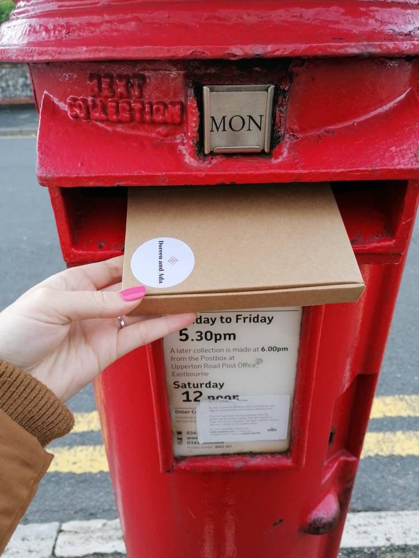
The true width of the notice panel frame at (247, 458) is 14 centimeters.
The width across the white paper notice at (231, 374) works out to 12 centimeters.
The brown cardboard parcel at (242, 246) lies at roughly 48 centimeters from the camera.
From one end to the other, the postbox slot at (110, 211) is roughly 25 centimeters.
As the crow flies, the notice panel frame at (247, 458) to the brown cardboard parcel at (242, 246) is 24 centimeters.
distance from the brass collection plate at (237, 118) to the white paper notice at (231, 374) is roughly 23 centimeters
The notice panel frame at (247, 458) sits 62 centimeters from the camera.
